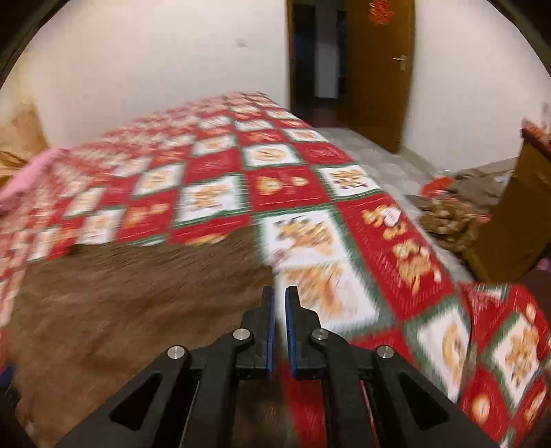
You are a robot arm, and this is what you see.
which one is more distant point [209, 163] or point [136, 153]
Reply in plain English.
Of point [209, 163] and point [136, 153], the more remote from the camera is point [136, 153].
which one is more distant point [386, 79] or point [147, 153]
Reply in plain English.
Of point [386, 79] and point [147, 153], the more remote from the camera is point [386, 79].
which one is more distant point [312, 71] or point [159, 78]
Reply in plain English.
Of point [312, 71] and point [159, 78], the more remote from the camera is point [312, 71].
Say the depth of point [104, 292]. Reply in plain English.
Point [104, 292] is at a depth of 5.0 inches.
